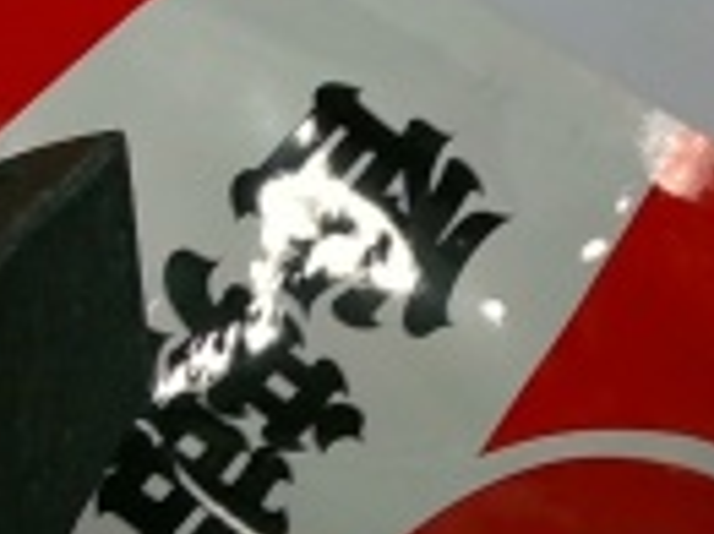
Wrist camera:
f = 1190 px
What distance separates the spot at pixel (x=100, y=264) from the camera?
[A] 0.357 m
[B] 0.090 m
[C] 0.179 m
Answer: B
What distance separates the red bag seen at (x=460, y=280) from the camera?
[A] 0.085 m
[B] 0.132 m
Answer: B
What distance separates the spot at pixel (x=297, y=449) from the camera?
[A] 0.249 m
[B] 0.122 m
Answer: B
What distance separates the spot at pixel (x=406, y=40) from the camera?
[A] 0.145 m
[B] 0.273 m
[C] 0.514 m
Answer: A
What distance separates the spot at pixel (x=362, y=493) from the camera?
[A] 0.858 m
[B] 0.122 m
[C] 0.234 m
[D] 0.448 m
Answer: B
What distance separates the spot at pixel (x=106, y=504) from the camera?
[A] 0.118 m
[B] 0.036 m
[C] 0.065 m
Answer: A
